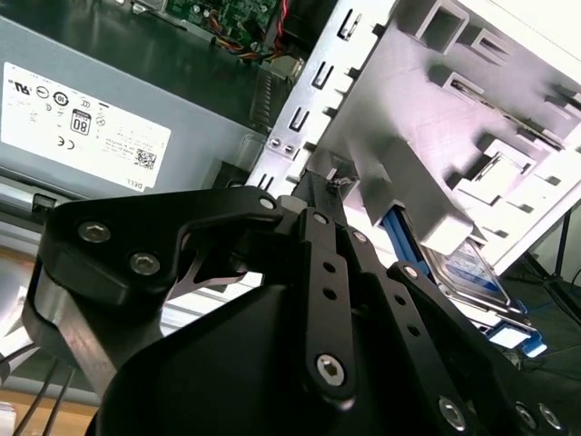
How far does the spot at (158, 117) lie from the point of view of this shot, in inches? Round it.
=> It's about 7 in away.
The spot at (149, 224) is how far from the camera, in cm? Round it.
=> That's 8 cm.
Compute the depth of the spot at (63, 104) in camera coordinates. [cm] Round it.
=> Roughly 17 cm.
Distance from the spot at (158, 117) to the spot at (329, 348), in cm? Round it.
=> I'd say 15 cm.
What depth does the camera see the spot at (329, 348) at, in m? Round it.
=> About 0.07 m.
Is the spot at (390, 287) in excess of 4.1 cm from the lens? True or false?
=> true
